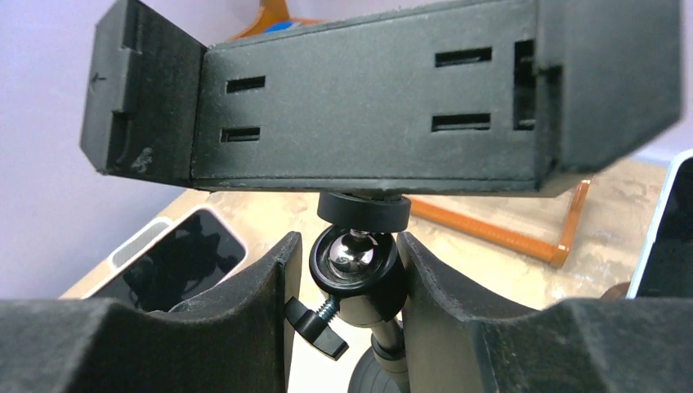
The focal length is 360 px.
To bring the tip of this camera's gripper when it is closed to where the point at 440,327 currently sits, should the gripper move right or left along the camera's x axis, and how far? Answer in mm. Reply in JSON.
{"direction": "right", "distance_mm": 20}

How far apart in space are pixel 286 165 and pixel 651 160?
57.5 centimetres

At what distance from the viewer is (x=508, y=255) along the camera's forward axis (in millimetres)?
401

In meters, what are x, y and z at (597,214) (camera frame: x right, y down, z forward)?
(0.292, 0.014, 0.419)

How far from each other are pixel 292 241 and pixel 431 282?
0.187ft

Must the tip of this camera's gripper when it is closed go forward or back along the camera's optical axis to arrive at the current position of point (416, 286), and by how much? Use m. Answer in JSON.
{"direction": "back", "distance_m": 0.049}

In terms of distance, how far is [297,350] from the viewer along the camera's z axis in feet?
1.201

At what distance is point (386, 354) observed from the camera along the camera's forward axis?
136 millimetres

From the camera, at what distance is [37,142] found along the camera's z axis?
15.98 inches

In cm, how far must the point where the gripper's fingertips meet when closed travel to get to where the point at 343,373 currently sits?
24.6

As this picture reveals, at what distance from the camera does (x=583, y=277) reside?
37.0 cm

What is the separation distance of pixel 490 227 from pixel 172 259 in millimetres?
336

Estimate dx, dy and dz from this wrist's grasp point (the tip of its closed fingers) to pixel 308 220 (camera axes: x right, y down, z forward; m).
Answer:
(-0.059, 0.009, 0.333)

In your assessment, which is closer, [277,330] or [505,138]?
[505,138]

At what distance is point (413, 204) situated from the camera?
0.444 meters

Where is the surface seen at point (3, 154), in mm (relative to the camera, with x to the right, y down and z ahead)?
(-385, -53, 387)

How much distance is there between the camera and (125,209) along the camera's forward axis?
0.515m

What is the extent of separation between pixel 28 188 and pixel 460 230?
0.517m

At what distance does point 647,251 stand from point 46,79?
0.604 metres

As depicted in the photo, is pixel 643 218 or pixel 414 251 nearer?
pixel 414 251

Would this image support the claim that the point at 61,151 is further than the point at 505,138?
Yes

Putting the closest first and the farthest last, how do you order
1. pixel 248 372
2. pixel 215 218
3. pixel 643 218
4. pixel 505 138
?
pixel 505 138
pixel 248 372
pixel 215 218
pixel 643 218

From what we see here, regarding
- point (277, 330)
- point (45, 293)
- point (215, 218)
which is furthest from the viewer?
point (45, 293)

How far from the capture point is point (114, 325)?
37mm

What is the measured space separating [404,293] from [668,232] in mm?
256

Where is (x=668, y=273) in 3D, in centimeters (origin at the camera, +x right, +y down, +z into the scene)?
(23.3, 5.2, 25.9)

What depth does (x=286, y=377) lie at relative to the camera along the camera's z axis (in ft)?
0.371
